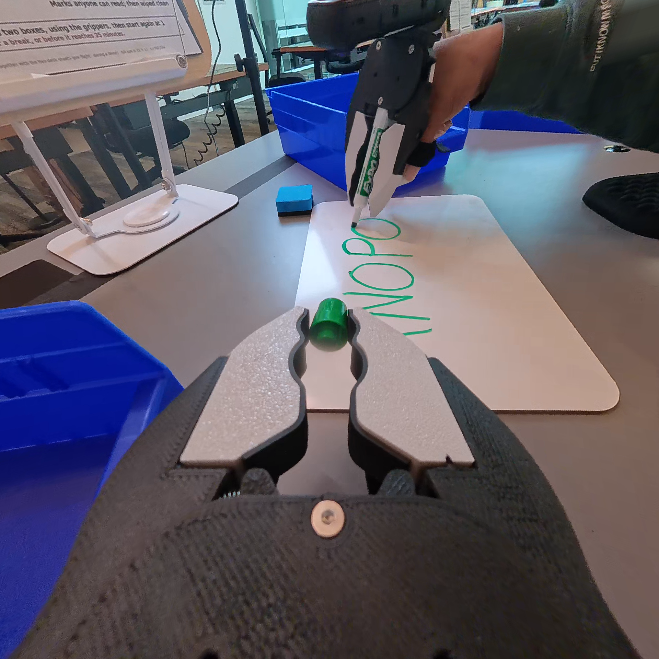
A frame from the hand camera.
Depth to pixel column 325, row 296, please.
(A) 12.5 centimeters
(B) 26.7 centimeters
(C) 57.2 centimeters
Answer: B
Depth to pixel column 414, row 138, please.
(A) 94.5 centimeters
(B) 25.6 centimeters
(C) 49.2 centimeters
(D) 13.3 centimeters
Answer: B
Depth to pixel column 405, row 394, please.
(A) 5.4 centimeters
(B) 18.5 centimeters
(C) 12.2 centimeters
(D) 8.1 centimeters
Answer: D
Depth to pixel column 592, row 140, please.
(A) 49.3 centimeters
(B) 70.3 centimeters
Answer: A
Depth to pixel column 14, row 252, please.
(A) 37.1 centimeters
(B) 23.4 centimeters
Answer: A
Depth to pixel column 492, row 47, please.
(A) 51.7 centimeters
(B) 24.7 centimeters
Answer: B
